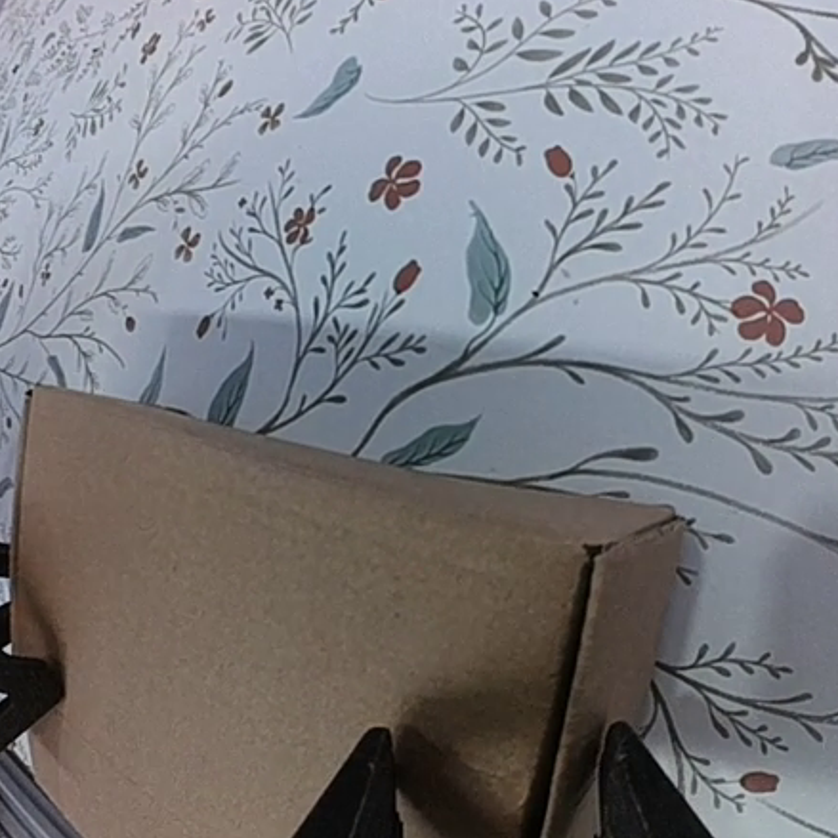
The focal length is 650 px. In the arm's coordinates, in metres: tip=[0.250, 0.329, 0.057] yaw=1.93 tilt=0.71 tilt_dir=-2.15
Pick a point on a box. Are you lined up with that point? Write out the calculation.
Box: at (245, 602)
Where the gripper would land if it went straight down: (495, 753)
Gap right in the image ≈ -0.047 m
Gap up in the image ≈ 0.022 m
Image right, in the arm's axes = (cos(yaw), sin(yaw)) = (cos(1.93), sin(1.93)) = (-0.352, 0.936)
Image up, in the arm's axes = (-sin(yaw), cos(yaw)) = (-0.936, -0.352)
Move = gap right × image right + gap up × image up = -0.047 × (-0.352, 0.936) + 0.022 × (-0.936, -0.352) = (-0.004, -0.052) m
New position = tip + move = (0.250, 0.329) + (-0.004, -0.052) = (0.246, 0.277) m
Length of the move = √((-0.004)² + (-0.052)²) = 0.052 m
Lined up (within 0.02 m)? 0.052 ≥ 0.02, so no
